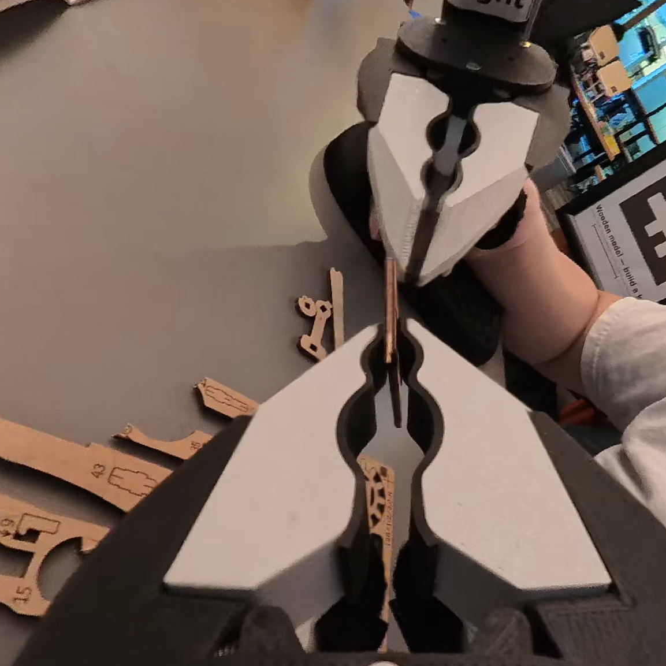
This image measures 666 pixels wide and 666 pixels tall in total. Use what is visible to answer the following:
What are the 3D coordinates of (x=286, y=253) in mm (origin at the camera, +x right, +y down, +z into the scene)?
(-20, -36, 234)

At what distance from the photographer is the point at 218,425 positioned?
0.168 m

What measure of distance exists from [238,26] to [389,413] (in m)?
0.236

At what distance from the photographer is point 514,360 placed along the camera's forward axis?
1.879m

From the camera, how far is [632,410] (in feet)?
1.144

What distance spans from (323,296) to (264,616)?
190 mm

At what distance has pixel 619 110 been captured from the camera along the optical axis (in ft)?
15.495

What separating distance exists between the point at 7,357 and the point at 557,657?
0.470ft

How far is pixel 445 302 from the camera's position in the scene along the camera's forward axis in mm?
297

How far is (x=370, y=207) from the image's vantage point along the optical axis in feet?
0.934

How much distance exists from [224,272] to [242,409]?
6.0cm

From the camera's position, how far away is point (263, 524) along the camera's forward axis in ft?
0.241

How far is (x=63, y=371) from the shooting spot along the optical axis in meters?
0.143

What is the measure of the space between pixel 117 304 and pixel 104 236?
2.5 centimetres

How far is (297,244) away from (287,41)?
0.168m

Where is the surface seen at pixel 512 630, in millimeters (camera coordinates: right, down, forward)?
(23, 38, 53)

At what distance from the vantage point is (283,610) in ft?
0.194

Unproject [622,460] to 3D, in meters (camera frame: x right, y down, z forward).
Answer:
(0.222, 0.099, 0.321)
